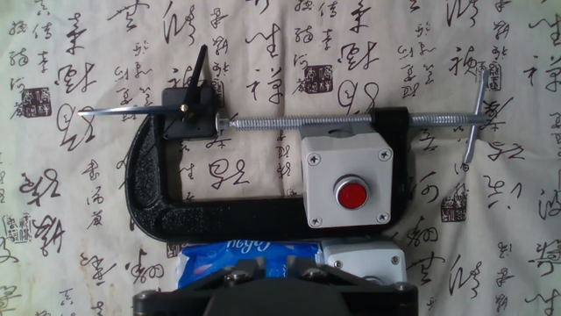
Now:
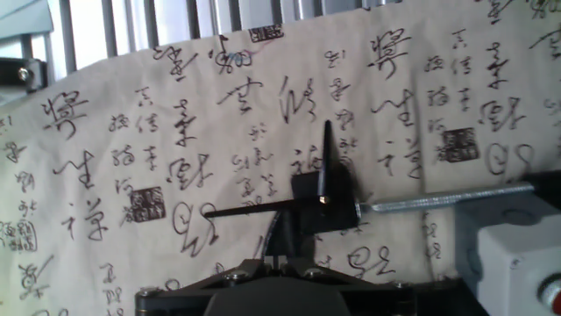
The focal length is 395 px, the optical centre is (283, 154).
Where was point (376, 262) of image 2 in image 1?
[233, 172]
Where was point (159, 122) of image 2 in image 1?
[53, 30]
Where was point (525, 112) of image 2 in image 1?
[379, 55]
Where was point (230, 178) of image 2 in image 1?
[110, 87]
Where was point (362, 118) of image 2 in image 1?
[235, 46]
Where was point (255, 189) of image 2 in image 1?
[132, 98]
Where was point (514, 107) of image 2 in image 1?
[371, 50]
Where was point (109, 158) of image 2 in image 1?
[6, 58]
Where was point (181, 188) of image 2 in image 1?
[67, 91]
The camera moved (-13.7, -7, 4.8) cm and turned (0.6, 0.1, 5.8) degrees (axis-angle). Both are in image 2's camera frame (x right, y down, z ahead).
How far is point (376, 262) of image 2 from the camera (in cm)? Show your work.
Same point in image 1: (233, 172)
Lens distortion: small
With the camera's turn undone = (233, 172) rotated by (-0.6, -0.1, -5.8) degrees = (235, 181)
Parallax in x = 235 − 376 = -141 px
Pixels from centre = 235 − 283 = -48 px
Depth = (focal length × move right − pixels from centre × move ahead) / parallax = (395 × (-13.7) − (-48) × 4.8) / (-141) = (-5411.5 − (-230.4)) / (-141) = -5181.1 / (-141) = 36.7 cm
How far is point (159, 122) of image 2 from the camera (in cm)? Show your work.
Same point in image 1: (53, 30)
Lens distortion: small
With the camera's turn undone = (53, 30) rotated by (-0.6, -0.1, -5.8) degrees = (42, 58)
Parallax in x = 42 − 159 = -117 px
Pixels from centre = 42 − 283 = -241 px
Depth = (focal length × move right − pixels from centre × move ahead) / parallax = (395 × (-13.7) − (-241) × 4.8) / (-117) = (-5411.5 − (-1156.8)) / (-117) = -4254.7 / (-117) = 36.4 cm
